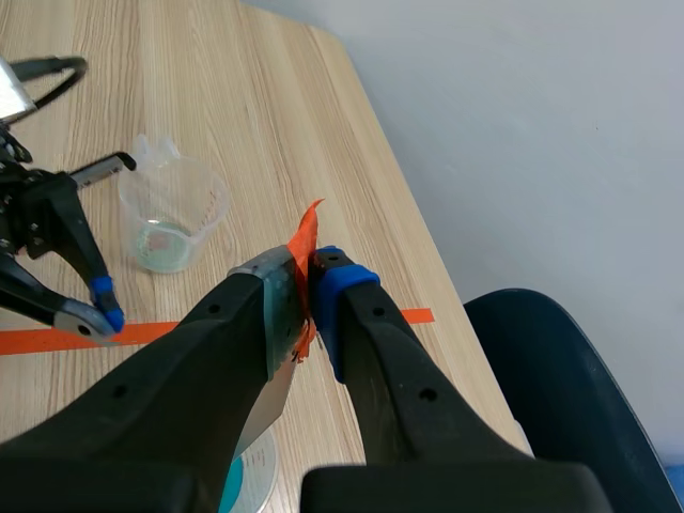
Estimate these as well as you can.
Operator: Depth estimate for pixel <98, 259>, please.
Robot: approx. 23.8 centimeters
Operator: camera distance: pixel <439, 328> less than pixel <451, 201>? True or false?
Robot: true
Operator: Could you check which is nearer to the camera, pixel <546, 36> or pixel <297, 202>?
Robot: pixel <297, 202>
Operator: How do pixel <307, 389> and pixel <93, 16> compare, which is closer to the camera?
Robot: pixel <307, 389>
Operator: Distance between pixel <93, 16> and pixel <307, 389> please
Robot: approx. 59.2 centimeters
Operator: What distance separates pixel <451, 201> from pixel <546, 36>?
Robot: approx. 42.4 centimeters
